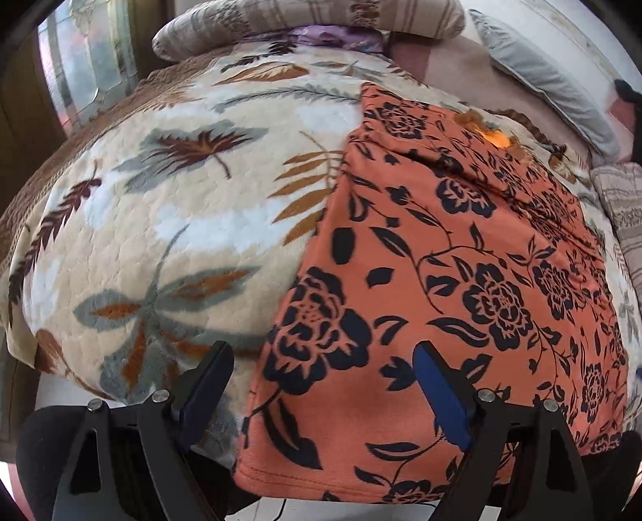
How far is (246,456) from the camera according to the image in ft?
0.316

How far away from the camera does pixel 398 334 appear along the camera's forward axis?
13.4 cm

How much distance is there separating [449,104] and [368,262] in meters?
0.498

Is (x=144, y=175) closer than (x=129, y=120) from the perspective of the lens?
Yes

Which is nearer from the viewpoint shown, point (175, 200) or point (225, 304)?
point (225, 304)

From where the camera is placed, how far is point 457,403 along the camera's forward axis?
0.214 ft

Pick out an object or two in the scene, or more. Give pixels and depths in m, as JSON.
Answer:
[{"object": "bed", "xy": [178, 197], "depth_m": 0.175}, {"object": "orange floral garment", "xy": [466, 280], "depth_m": 0.162}]

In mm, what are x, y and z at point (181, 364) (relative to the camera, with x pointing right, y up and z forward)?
(-79, -57, 118)

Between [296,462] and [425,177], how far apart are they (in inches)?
9.04

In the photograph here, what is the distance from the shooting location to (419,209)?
0.643 feet

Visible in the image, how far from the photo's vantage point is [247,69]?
0.374 m

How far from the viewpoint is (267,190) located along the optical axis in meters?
0.189

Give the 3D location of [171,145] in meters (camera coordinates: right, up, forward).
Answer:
(-0.155, 0.123, 0.213)

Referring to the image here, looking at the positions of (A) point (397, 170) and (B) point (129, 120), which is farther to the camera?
(B) point (129, 120)

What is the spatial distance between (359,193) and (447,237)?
0.077 m

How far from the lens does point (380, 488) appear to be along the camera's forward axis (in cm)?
10.2

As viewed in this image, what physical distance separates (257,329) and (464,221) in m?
0.189

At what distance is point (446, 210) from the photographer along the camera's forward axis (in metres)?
0.200
